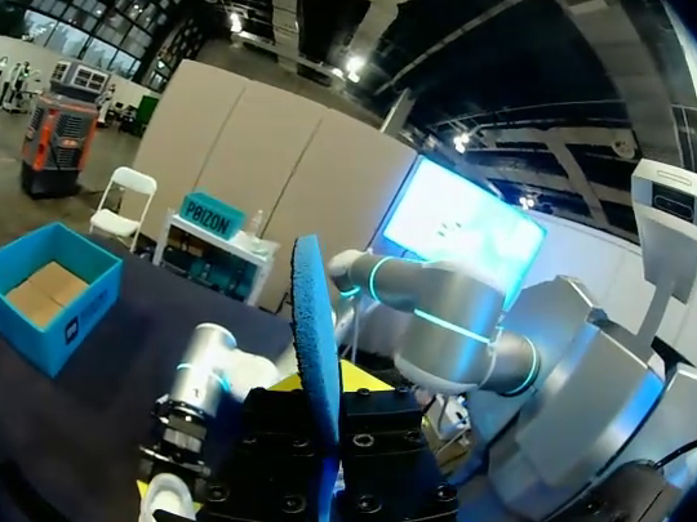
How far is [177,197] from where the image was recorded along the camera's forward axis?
1997mm

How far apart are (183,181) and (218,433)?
2.173 metres

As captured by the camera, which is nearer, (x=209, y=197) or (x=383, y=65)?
(x=209, y=197)

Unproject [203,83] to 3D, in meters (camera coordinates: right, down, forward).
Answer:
(-1.251, -1.573, 1.768)

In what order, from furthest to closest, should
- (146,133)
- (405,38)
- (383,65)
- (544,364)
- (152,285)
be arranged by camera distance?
1. (383,65)
2. (405,38)
3. (146,133)
4. (152,285)
5. (544,364)

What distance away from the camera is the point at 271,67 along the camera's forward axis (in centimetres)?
547.5

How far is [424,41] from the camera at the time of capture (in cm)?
357.6

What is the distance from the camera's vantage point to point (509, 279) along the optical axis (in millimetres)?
1611

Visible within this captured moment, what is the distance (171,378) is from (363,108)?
7035 mm

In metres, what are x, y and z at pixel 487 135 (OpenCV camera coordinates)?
(3.376, -2.972, 5.453)

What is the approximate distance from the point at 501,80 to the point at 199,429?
5.514 m

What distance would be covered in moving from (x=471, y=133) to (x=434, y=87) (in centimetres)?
153.3

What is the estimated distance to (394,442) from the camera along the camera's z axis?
6.8 cm

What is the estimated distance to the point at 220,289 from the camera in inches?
67.53

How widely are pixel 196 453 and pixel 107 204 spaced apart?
3.653 m

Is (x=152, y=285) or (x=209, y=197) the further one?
(x=209, y=197)

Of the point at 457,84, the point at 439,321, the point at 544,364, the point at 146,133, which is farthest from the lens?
the point at 457,84

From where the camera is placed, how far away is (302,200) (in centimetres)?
208.9

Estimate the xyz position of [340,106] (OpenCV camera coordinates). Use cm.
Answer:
(-16.2, -385.8, 602.8)

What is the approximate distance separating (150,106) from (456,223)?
21.599ft

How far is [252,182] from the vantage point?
2.045m

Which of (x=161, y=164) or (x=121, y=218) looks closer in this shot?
(x=121, y=218)

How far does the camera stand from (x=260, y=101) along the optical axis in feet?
6.171
